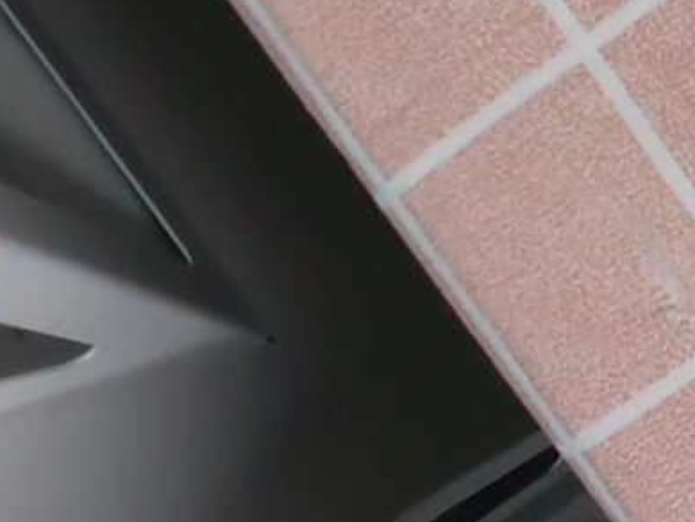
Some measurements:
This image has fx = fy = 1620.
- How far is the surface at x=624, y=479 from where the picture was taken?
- 238mm
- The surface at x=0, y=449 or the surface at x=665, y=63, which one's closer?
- The surface at x=665, y=63
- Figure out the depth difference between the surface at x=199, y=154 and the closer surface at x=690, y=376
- 284mm
